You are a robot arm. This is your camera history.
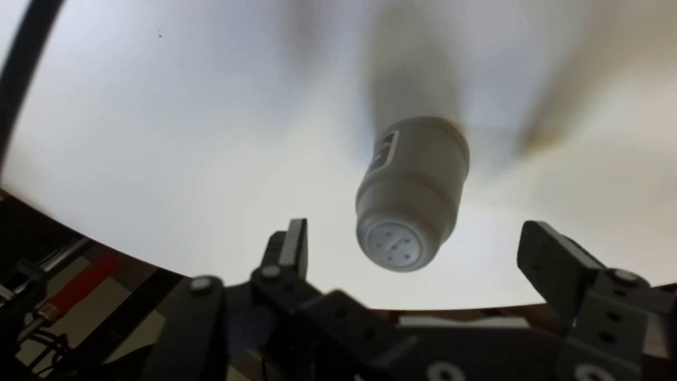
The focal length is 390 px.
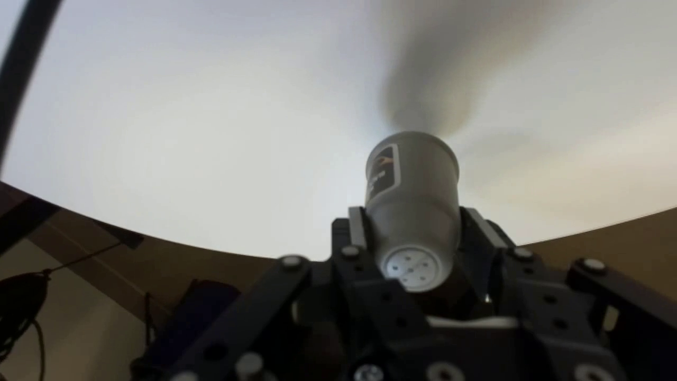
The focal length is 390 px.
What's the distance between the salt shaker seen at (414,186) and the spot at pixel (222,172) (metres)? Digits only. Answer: 0.161
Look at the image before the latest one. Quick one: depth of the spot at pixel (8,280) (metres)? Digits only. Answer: 0.295
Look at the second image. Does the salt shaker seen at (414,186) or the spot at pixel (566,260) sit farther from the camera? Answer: spot at pixel (566,260)
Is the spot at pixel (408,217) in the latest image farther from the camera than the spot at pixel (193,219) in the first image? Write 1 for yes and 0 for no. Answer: 0
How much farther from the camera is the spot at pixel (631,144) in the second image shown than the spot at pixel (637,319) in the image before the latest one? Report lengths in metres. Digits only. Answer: 0.123
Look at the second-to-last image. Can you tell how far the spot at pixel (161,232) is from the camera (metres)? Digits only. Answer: 0.297
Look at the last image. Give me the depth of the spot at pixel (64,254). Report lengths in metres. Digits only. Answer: 1.701
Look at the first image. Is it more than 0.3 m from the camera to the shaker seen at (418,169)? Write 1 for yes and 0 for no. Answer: 0
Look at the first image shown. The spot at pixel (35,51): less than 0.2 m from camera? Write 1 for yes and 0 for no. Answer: 0
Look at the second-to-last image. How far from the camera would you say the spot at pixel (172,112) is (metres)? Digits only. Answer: 0.233
